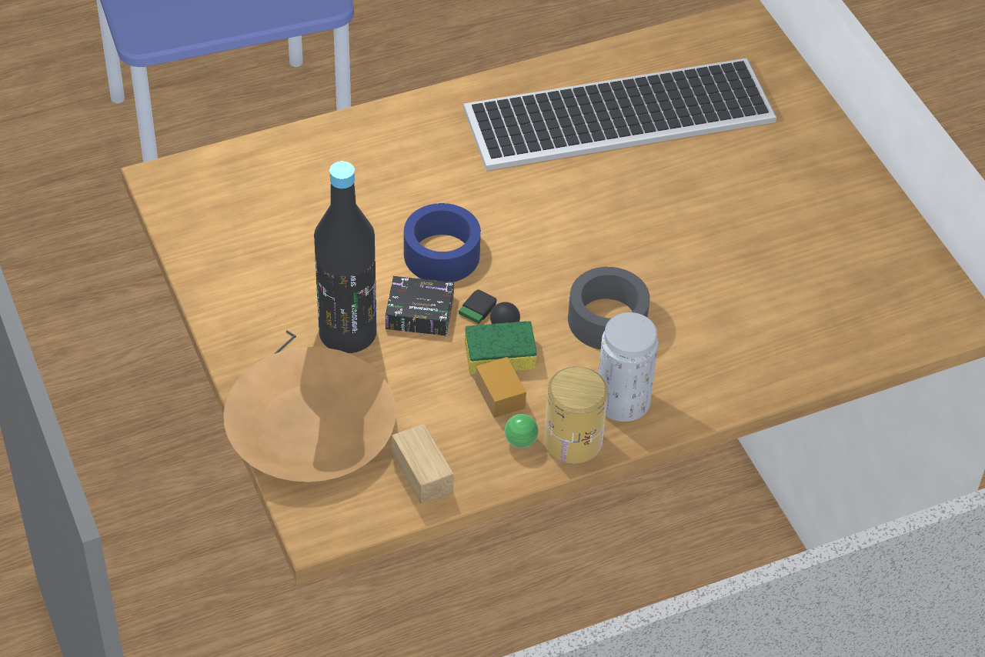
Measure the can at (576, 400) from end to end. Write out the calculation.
Real size ≈ 12.6 cm
Edges: (572, 463), (579, 366)
Size in pixels = √((579 − 572)² + (463 − 366)²) = 97 px
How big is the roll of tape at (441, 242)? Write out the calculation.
Real size ≈ 10.1 cm
Edges: (404, 242), (479, 242)
Size in pixels = 479 − 404 = 75 px
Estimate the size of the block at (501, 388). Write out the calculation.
Real size ≈ 7.2 cm
Edges: (488, 362), (513, 412)
Size in pixels = √((513 − 488)² + (412 − 362)²) = 56 px
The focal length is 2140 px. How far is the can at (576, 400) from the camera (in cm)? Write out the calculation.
Depth = focal length × real size ÷ size in pixels = 2140 × 12.6 ÷ 97 = 278.0 cm
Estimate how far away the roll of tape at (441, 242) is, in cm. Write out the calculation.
Depth = focal length × real size ÷ size in pixels = 2140 × 10.1 ÷ 75 = 288.2 cm
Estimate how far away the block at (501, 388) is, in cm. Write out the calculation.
Depth = focal length × real size ÷ size in pixels = 2140 × 7.2 ÷ 56 = 275.1 cm
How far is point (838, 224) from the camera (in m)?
2.972
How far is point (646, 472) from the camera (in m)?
3.820
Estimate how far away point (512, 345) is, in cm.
276.7
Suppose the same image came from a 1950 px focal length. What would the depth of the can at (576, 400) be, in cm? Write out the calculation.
Depth = focal length × real size ÷ size in pixels = 1950 × 12.6 ÷ 97 = 253.3 cm
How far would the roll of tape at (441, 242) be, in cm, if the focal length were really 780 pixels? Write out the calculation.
Depth = focal length × real size ÷ size in pixels = 780 × 10.1 ÷ 75 = 105.0 cm
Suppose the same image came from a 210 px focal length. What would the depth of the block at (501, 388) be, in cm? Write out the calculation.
Depth = focal length × real size ÷ size in pixels = 210 × 7.2 ÷ 56 = 27.0 cm
